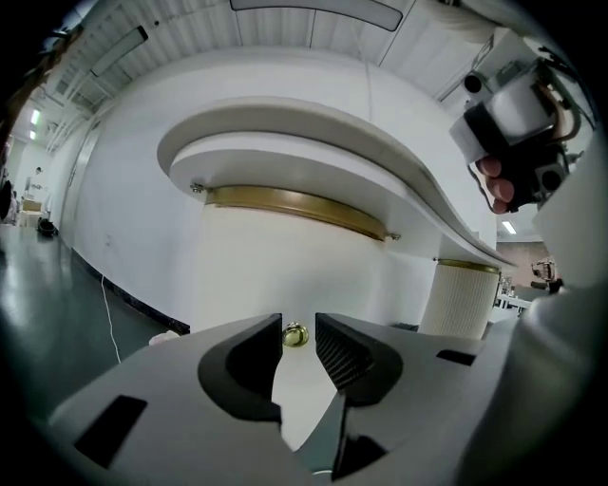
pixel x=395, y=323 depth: 0.683 meters
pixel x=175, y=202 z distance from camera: 0.633 meters
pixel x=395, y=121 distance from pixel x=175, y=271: 1.750 meters
